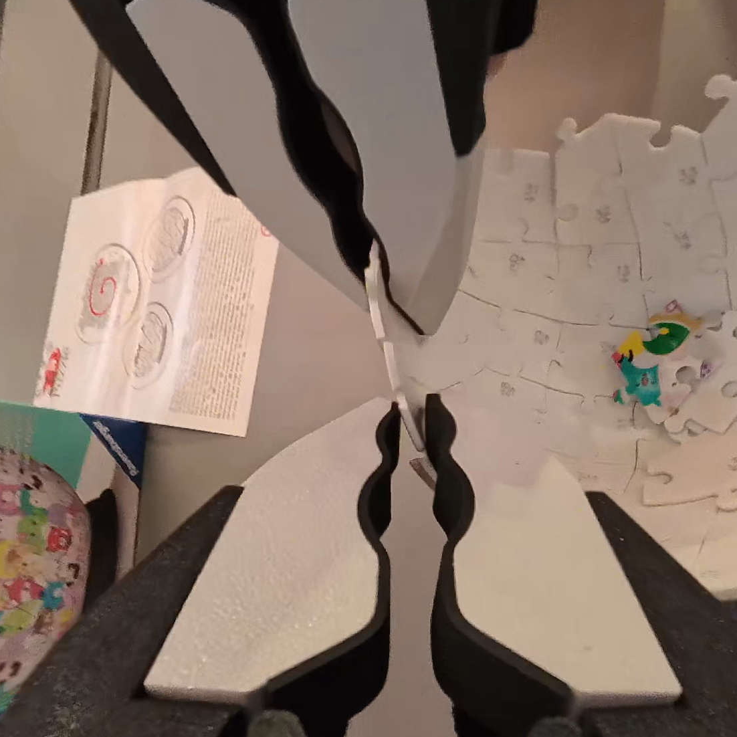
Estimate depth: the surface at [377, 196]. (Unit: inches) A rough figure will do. 5
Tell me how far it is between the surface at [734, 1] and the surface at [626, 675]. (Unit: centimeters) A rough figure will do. 23
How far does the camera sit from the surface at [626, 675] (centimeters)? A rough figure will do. 6
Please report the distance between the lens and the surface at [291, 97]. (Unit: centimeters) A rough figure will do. 12
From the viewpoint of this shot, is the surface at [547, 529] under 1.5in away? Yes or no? No
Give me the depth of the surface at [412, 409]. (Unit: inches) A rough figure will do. 5
